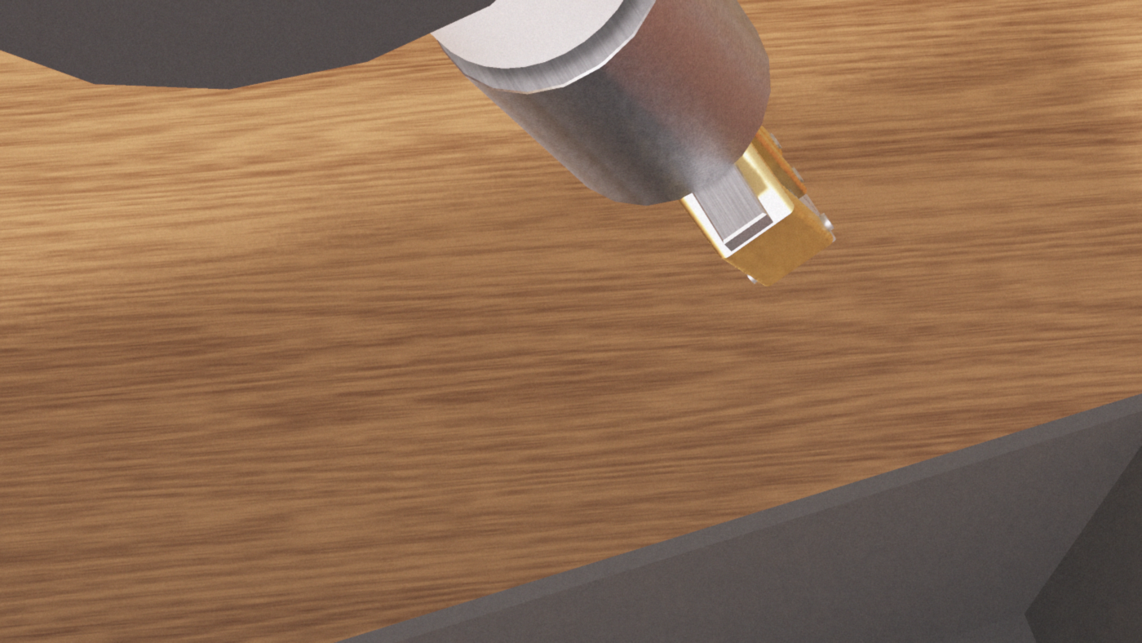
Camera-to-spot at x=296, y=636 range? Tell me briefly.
I'd estimate 727 mm.
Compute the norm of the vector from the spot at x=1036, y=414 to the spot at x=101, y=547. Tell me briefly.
I get 289 mm.
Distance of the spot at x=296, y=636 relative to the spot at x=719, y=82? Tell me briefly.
Looks like 283 mm.
